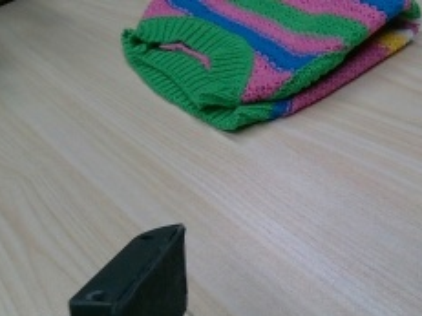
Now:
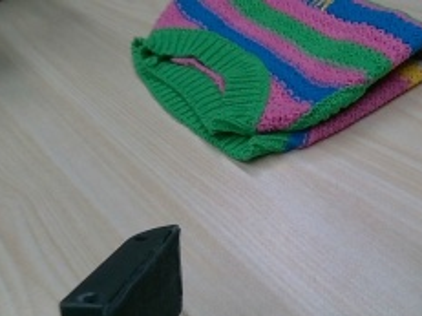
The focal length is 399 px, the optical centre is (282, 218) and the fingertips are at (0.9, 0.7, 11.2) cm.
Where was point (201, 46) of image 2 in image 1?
[188, 31]
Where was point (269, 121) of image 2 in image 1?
[253, 91]
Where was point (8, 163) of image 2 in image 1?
[8, 150]
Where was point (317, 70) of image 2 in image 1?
[298, 42]
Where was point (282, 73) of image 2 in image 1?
[264, 49]
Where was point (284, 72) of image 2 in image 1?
[266, 47]
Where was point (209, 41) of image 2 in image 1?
[194, 26]
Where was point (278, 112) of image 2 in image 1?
[261, 82]
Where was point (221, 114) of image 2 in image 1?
[208, 88]
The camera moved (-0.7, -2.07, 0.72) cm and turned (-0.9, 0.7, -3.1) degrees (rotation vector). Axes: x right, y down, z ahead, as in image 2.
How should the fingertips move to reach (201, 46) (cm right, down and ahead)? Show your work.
Match in image 1: (188, 31)
Lens distortion: small
Without the rotation = (188, 31) rotated by (0.9, -0.7, 3.1) degrees = (193, 18)
Shift in y = 18 - 46 = -28 px
Pixels from centre = 18 - 218 = -200 px
Depth = (focal length * move down - pixels from centre * move ahead) / shift = (399 * (-2.07) - (-200) * 0.72) / (-28) = (-825.93 - (-144)) / (-28) = -681.93 / (-28) = 24.4 cm
Right of the camera = (x - centre x) * depth / focal length = (201 - 282) * 24.4 / 399 = -5.0 cm
Down from the camera = (y - centre y) * depth / focal length = (46 - 218) * 24.4 / 399 = -10.5 cm
Offset = (right, down, depth) - fingertips = (-5.0, -10.5, 24.4) - (0.9, 0.7, 11.2) = (-5.9, -11.2, 13.2) cm
Would closing now pinch that exact spot? no
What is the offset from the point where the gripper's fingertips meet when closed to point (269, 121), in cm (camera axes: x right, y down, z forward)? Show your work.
Match in image 1: (253, 91)
Lens distortion: small
Without the rotation = (253, 91) rotated by (0.9, -0.7, 3.1) degrees = (255, 82)
Shift in y = 82 - 121 = -39 px
Pixels from centre = 82 - 218 = -136 px
Depth = (focal length * move down - pixels from centre * move ahead) / shift = (399 * (-2.07) - (-136) * 0.72) / (-39) = (-825.93 - (-97.92)) / (-39) = -728.01 / (-39) = 18.7 cm
Right of the camera = (x - centre x) * depth / focal length = (269 - 282) * 18.7 / 399 = -0.6 cm
Down from the camera = (y - centre y) * depth / focal length = (121 - 218) * 18.7 / 399 = -4.5 cm
Offset = (right, down, depth) - fingertips = (-0.6, -4.5, 18.7) - (0.9, 0.7, 11.2) = (-1.5, -5.2, 7.5) cm
Would closing now pinch that exact spot? no
